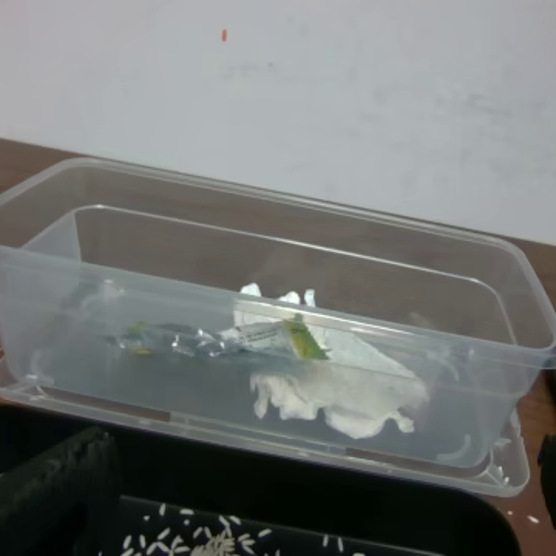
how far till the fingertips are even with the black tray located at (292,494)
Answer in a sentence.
In the gripper's forward direction, the gap from the tips to the black tray located at (292,494) measures 0.107 metres.
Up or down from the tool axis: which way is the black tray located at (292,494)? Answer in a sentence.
For pointing at the black tray located at (292,494), the required vertical shift in the end effector's frame is down.
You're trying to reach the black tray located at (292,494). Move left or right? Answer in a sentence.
Relative to the end effector, the black tray located at (292,494) falls on the left.
